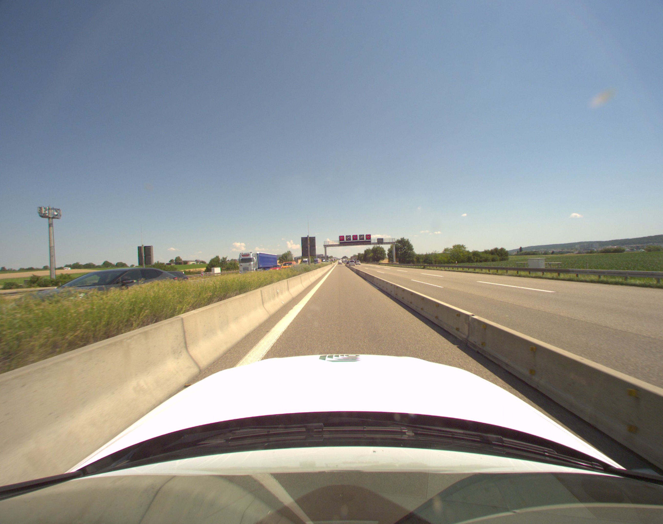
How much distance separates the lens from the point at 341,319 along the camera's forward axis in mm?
6634

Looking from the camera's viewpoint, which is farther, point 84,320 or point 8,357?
point 84,320

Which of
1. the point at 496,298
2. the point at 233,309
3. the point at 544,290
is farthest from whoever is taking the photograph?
the point at 544,290

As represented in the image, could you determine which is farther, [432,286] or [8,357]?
[432,286]

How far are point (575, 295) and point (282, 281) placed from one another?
11657 mm

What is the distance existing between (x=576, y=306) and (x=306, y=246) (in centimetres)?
2690

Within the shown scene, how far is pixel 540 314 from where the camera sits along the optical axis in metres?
6.78

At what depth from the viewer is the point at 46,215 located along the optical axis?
7747 centimetres

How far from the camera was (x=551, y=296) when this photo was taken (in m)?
9.74

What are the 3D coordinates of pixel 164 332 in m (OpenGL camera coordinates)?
(-2.16, -0.89, -3.13)

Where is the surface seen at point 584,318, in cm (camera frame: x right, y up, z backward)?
(620, -143, -618)

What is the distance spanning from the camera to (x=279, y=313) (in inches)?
293

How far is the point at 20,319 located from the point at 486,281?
66.2ft

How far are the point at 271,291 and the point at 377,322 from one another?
141 inches

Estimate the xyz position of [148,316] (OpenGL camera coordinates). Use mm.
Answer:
(-2409, -714, -3191)

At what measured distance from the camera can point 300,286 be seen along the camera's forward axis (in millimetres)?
13175

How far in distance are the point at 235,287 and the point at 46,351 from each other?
470 cm

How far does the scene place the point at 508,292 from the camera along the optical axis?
1139 centimetres

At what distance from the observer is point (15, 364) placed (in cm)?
185

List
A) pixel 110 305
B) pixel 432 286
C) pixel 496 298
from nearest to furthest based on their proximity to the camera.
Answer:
pixel 110 305
pixel 496 298
pixel 432 286

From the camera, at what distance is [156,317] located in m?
3.45

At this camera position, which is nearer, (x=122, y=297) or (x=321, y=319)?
(x=122, y=297)

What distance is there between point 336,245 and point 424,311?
2583 inches
